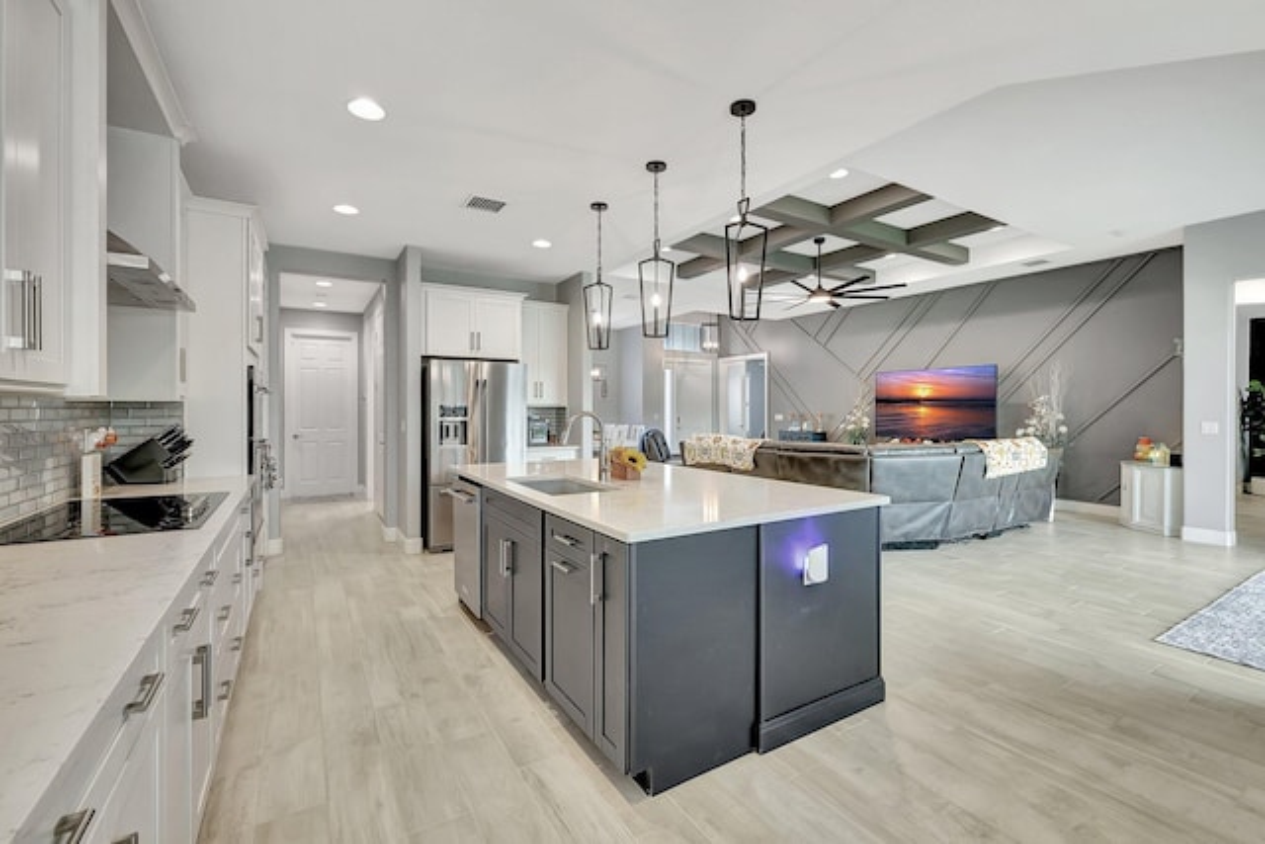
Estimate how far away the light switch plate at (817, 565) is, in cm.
219.1
